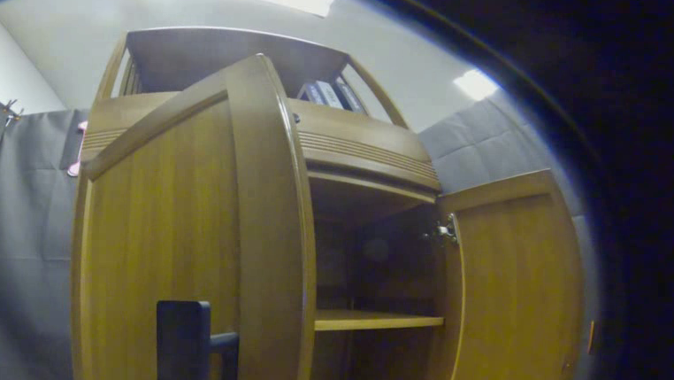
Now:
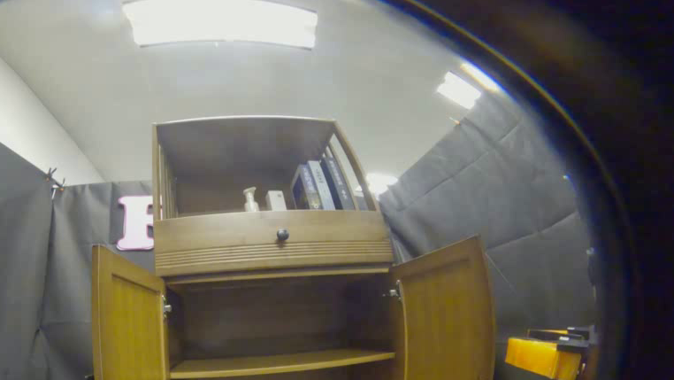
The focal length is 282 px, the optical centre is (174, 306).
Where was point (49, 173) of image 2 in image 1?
[8, 104]
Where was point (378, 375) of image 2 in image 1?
[410, 348]
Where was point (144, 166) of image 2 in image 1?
hidden
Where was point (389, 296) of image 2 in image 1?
[436, 236]
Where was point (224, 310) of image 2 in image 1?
hidden
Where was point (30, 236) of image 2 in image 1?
out of view
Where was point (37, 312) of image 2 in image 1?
out of view
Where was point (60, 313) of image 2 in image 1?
out of view
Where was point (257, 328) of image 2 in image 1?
hidden
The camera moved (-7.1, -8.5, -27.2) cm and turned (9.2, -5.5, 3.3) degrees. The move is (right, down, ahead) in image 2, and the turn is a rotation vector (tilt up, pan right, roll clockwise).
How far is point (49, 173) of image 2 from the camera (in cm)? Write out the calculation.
Same point in image 1: (8, 104)
Lens distortion: too large to triangulate
Depth by eye ≈ 144.0 cm
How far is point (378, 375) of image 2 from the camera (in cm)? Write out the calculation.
Same point in image 1: (410, 348)
Lens distortion: too large to triangulate
Depth by eye ≈ 62.9 cm
